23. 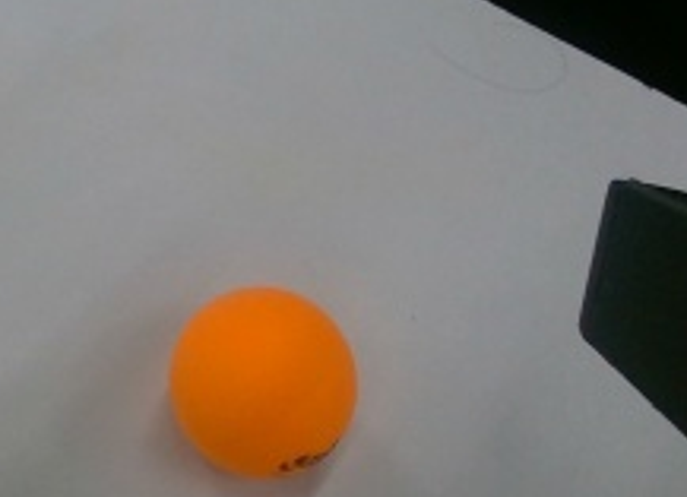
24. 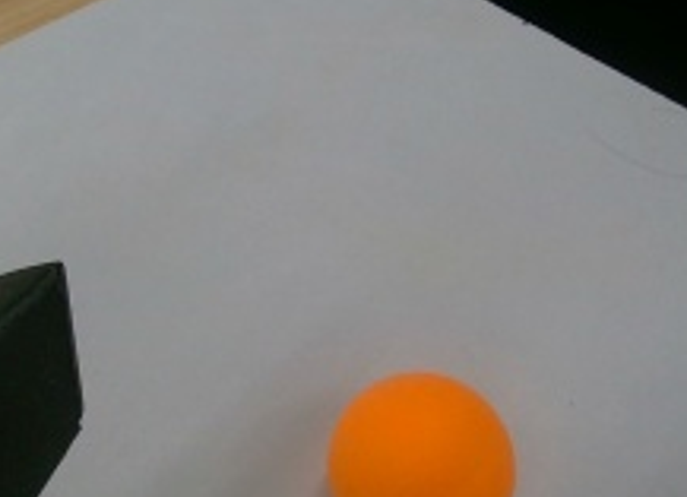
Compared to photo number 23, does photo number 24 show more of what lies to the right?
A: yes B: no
B
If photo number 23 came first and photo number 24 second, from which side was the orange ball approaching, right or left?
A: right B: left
B
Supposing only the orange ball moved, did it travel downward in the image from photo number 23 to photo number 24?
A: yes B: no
A
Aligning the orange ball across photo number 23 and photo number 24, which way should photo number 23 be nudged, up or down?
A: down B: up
A
